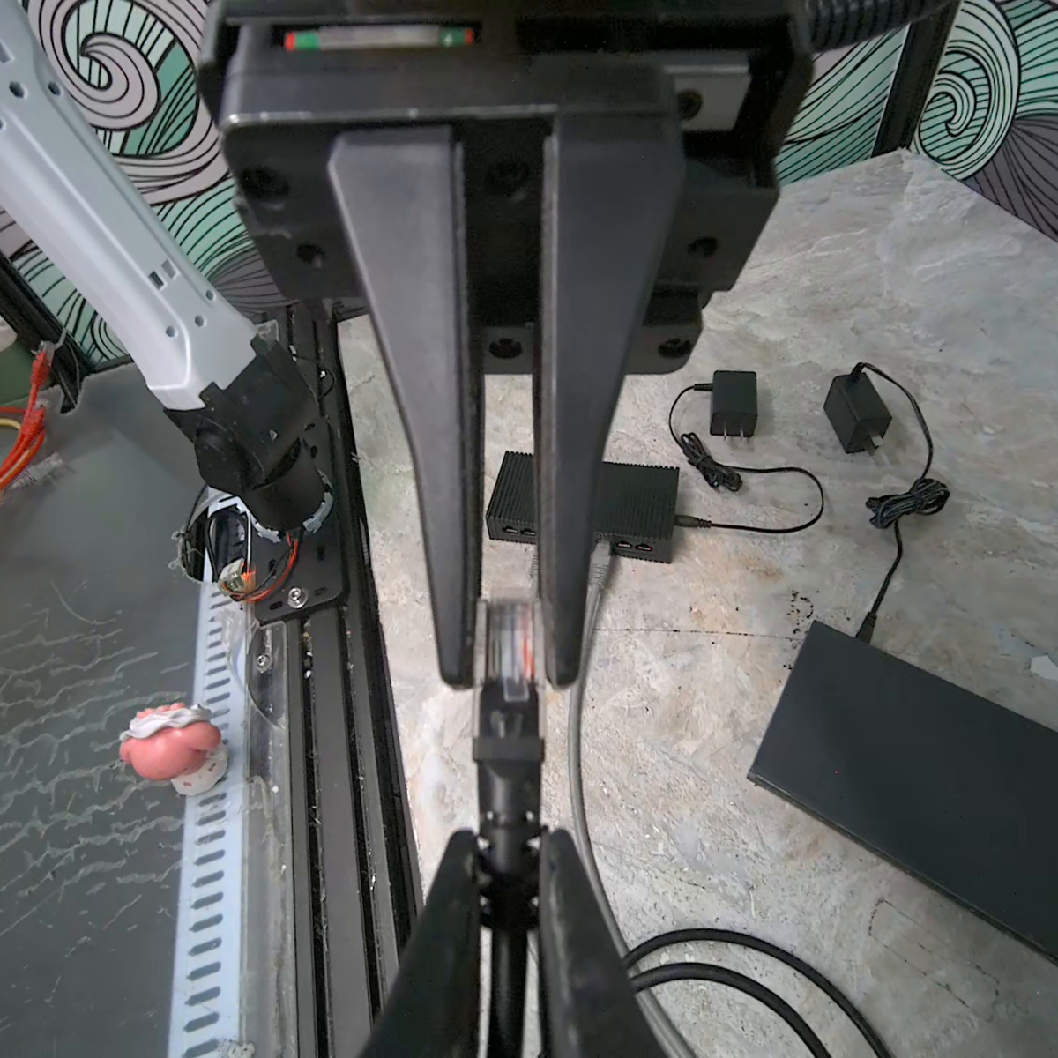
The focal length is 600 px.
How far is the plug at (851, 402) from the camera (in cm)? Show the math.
Physical size ≈ 6.0 cm
Edges: (837, 375), (875, 447)
Size in pixels = sqrt((875 - 837)^2 + (447 - 375)^2) = 81 px
Depth = focal length * physical size / size in pixels = 600 * 6.0 / 81 = 44.4 cm
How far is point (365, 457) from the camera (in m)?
0.548
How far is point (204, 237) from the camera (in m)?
0.634
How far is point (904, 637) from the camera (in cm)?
38.4
